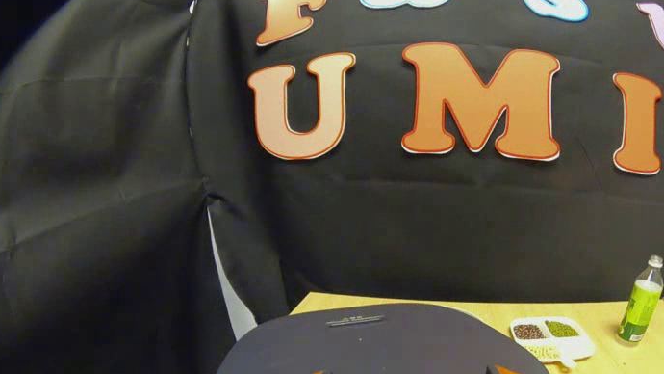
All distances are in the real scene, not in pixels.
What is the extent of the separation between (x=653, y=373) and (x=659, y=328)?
7.64 inches

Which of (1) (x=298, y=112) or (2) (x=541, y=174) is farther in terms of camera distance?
(1) (x=298, y=112)

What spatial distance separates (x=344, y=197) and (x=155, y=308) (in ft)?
2.03

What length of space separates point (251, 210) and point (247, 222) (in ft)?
0.15

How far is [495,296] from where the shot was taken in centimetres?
61.4

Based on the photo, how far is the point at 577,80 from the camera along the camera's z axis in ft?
1.59

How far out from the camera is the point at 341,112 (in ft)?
2.41

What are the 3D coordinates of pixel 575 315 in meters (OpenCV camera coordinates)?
(0.520, 0.298, 0.453)

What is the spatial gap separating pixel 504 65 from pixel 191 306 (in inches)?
43.22

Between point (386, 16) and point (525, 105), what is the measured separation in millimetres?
410

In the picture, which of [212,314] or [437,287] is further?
[212,314]

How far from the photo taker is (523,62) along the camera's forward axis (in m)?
0.53

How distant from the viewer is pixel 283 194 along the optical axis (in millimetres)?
848

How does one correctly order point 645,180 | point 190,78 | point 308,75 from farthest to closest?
point 190,78, point 308,75, point 645,180

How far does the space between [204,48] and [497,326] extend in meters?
1.21

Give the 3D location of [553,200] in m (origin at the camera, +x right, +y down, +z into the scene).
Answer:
(0.470, 0.013, 0.539)

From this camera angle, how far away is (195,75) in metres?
0.89

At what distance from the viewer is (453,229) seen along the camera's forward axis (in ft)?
2.12

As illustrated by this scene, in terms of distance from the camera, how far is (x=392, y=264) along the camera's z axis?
72.4cm

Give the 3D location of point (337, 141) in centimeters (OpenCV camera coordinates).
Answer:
(0.9, -12.7, 75.0)

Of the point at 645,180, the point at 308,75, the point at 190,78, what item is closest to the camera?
the point at 645,180

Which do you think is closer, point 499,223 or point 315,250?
point 499,223

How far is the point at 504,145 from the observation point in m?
0.58
